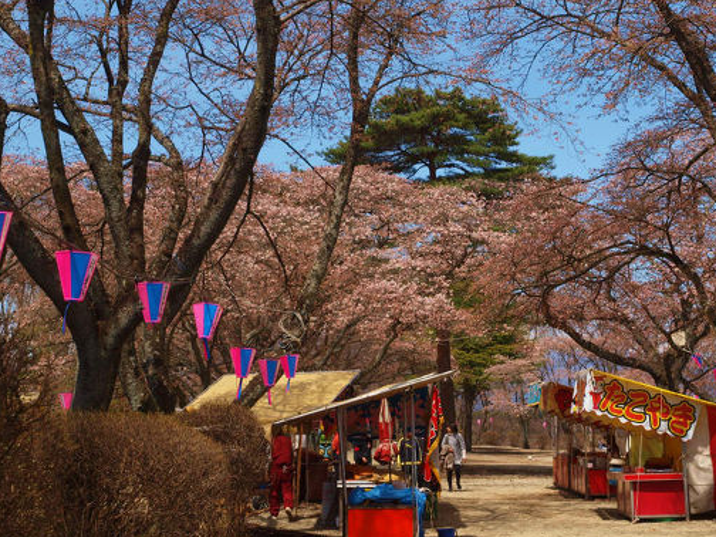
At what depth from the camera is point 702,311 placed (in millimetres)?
20167

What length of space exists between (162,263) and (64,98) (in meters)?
2.50

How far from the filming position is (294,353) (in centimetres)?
1618

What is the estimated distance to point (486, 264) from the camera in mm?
23660

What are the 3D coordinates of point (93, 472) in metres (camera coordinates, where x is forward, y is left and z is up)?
(6.78, 2.13, -1.64)

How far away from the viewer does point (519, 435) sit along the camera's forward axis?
6404cm

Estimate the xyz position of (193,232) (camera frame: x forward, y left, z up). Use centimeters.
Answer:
(933, 180, 40)

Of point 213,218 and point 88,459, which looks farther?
point 213,218

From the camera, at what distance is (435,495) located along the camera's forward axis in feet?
51.3

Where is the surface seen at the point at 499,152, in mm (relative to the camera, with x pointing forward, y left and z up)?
(39173, -6489, 5312)

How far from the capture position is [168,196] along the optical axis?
27.4 m

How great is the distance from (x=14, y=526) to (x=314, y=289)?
9.51 metres

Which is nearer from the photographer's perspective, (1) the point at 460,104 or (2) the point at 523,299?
(2) the point at 523,299

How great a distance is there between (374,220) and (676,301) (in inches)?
455

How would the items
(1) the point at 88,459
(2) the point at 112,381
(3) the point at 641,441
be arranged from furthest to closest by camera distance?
(3) the point at 641,441 > (2) the point at 112,381 > (1) the point at 88,459

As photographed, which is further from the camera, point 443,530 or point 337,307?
point 337,307

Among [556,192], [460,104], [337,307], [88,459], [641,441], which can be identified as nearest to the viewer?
[88,459]

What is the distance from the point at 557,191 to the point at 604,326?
9.11 m

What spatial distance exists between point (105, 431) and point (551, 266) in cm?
1509

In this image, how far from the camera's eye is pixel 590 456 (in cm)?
2132

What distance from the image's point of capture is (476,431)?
253 ft

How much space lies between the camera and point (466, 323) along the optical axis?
29.8 meters

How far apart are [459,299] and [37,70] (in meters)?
25.7
